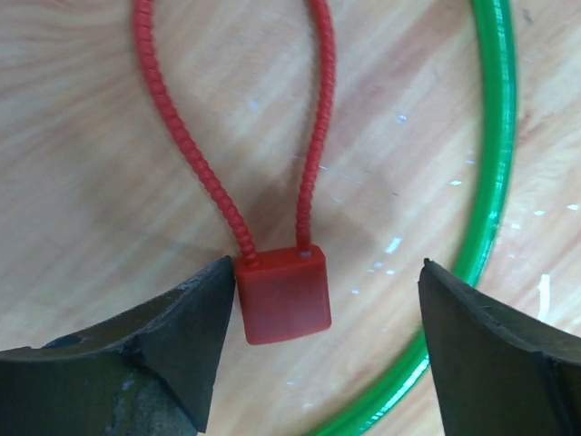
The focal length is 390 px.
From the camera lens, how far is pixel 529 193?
17.5cm

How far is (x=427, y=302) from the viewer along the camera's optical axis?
0.13 metres

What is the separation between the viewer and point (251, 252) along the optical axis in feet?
0.49

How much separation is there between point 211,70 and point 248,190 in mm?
42

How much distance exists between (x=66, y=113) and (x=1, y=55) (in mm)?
20

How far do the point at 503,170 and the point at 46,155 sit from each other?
168mm

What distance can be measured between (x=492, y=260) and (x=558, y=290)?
5.6cm

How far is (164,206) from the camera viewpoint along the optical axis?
14.3 centimetres

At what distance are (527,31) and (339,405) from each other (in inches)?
7.49

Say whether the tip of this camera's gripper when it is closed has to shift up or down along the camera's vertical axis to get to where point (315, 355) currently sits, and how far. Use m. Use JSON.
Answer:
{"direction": "down", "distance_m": 0.045}

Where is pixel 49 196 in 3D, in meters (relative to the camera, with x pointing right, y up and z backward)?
(-0.077, 0.007, -0.134)

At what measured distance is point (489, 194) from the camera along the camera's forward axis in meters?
0.16

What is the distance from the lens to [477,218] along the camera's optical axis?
170 millimetres

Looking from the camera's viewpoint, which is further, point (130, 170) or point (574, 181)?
point (574, 181)

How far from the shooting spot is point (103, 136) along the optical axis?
0.13m

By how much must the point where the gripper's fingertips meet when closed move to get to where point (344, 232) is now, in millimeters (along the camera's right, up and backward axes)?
(9, 13, -13)

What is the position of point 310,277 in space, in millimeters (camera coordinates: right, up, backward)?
(8, -22, -146)

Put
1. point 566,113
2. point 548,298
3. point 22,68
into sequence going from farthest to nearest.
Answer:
point 548,298 > point 566,113 > point 22,68

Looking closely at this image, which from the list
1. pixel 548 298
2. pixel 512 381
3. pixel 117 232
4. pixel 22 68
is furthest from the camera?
pixel 548 298

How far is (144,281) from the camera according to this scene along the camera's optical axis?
151mm

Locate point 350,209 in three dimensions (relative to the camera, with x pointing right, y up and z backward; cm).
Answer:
(2.5, 0.4, -15.8)

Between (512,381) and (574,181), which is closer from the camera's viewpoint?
(512,381)

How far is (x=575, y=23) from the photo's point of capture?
15.0 cm

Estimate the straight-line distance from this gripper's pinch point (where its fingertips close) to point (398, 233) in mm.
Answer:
40

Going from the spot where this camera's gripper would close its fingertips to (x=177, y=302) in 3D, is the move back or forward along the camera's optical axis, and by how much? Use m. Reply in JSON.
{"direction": "back", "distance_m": 0.047}

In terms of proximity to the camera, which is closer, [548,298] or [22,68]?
[22,68]
